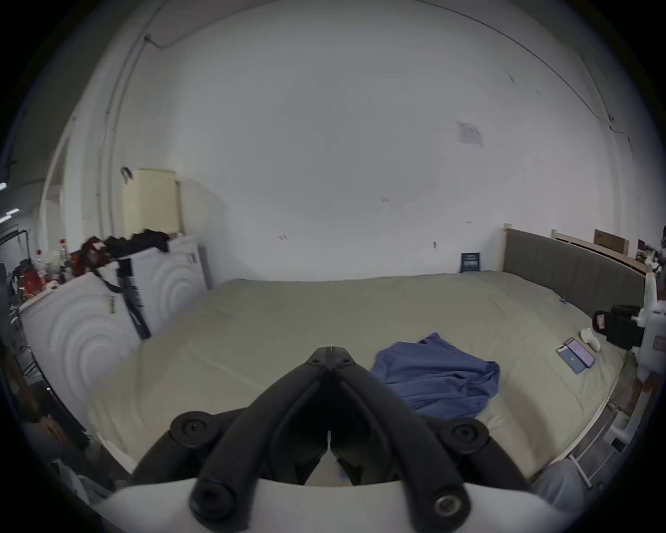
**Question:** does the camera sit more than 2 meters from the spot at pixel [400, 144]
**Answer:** no

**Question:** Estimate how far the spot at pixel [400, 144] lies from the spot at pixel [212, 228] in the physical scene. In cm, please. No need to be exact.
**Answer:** Looks like 136 centimeters.

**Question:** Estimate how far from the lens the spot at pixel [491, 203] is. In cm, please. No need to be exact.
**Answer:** It's roughly 106 centimeters from the lens.

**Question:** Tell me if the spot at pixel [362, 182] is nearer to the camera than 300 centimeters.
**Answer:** yes

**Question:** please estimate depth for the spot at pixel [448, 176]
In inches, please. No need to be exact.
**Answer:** The depth is 41 inches.

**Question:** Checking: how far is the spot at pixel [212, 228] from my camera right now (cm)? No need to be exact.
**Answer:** The depth is 120 centimeters.

